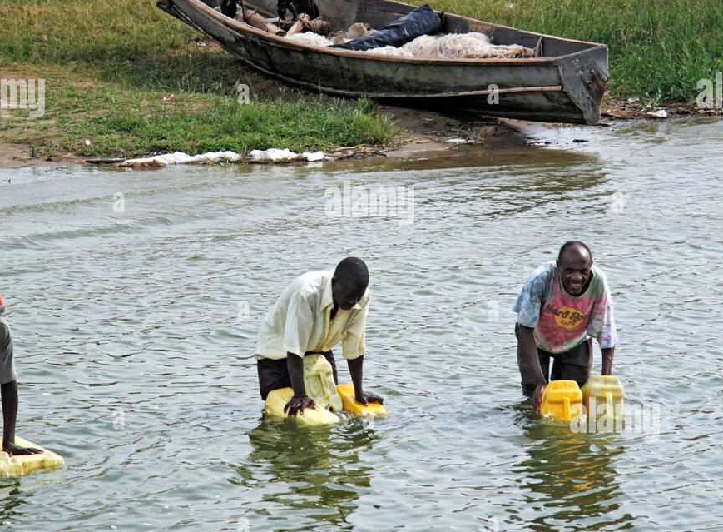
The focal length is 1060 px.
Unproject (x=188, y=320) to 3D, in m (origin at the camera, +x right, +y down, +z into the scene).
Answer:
(-1.25, 0.39, 7.68)

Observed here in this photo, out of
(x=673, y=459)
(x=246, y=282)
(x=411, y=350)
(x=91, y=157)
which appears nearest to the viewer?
(x=673, y=459)

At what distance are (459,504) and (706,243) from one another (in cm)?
507

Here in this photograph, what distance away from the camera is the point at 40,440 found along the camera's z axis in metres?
5.80

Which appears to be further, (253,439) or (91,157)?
(91,157)

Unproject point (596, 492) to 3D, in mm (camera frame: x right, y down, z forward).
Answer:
(1182, 1135, 5315)

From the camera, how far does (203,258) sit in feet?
29.9

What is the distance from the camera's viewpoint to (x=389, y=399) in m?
6.40

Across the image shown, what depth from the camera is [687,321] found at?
752 centimetres

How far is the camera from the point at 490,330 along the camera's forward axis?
7502 millimetres

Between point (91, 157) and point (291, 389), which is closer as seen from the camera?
point (291, 389)

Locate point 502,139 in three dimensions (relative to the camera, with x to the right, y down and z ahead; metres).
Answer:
(1.82, -1.62, 13.50)

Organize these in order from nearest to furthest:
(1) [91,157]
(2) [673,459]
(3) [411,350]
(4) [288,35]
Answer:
(2) [673,459] < (3) [411,350] < (1) [91,157] < (4) [288,35]

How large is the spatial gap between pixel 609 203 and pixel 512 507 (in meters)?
6.02

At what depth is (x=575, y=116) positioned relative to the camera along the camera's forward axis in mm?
12701

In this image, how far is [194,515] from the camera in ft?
16.7

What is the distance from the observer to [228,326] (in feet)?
24.7

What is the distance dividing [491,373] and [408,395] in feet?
2.10

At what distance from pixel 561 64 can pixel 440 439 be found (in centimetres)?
742

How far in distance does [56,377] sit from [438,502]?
274 cm

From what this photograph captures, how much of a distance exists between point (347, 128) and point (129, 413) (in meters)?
7.39

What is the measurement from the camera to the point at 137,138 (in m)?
12.5

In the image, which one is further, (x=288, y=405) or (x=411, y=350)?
(x=411, y=350)
